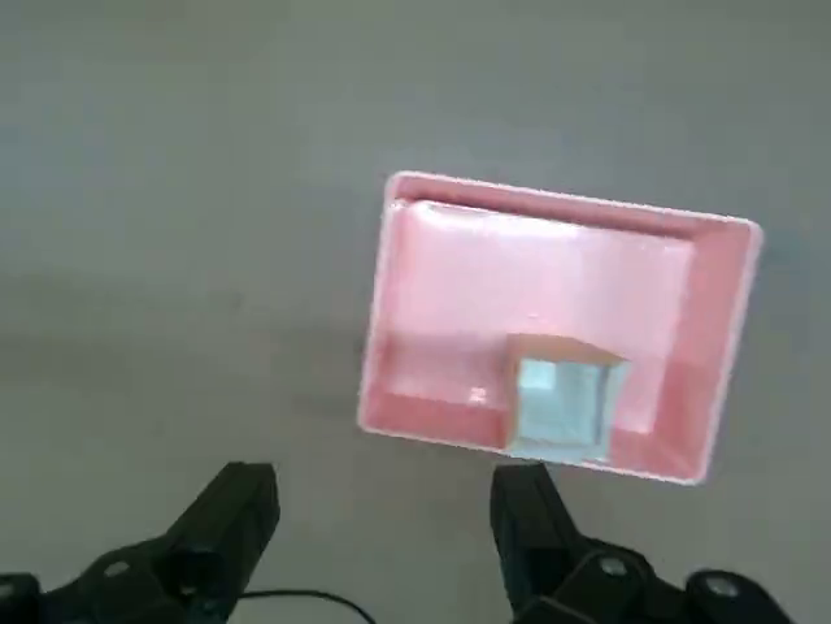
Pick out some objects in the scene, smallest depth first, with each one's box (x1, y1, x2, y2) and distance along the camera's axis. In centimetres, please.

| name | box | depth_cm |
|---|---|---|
| light blue block | [508, 359, 628, 462] | 43.4 |
| pink plastic tray | [358, 173, 762, 484] | 54.5 |

